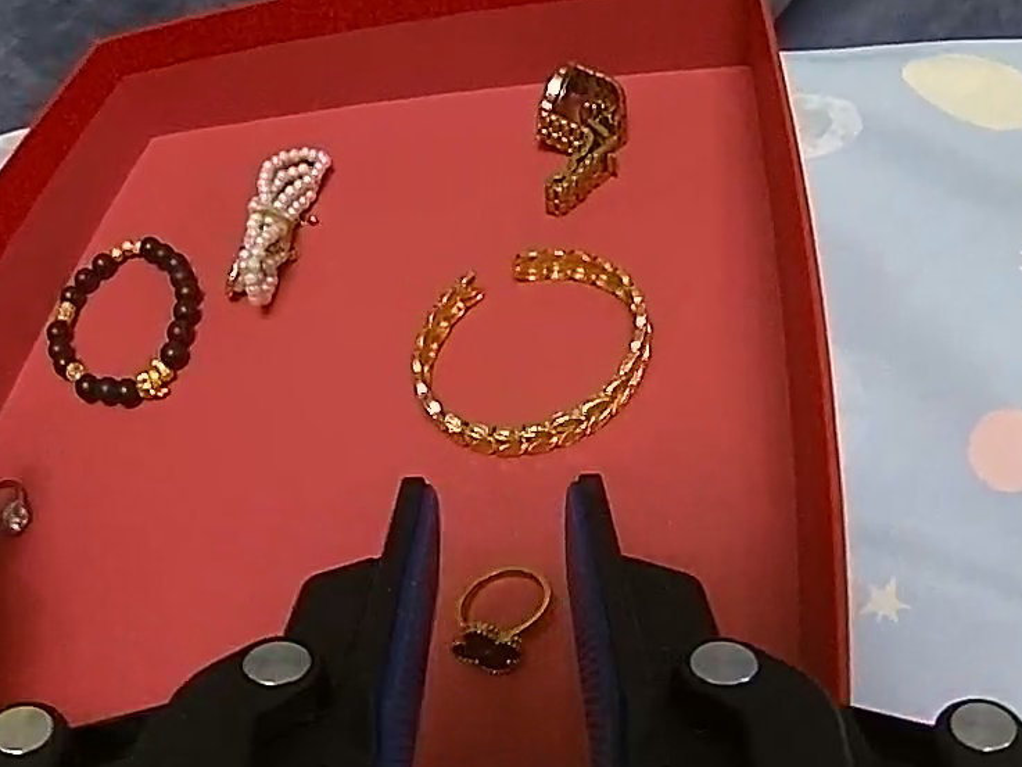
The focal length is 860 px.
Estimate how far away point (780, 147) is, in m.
0.186
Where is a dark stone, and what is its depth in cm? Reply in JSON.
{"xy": [501, 616], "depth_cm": 16.4}
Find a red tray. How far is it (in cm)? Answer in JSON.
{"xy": [813, 350], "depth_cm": 13.7}
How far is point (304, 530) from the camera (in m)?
0.189
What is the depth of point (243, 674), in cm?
7.4
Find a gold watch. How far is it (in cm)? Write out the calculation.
Location: (584, 135)
Edge pixels: (535, 139), (627, 139)
Size in pixels = 627 - 535 = 92 px
True size: about 2.8 cm
Distance = focal length * true size / size in pixels = 860 * 2.8 / 92 = 26.2 cm
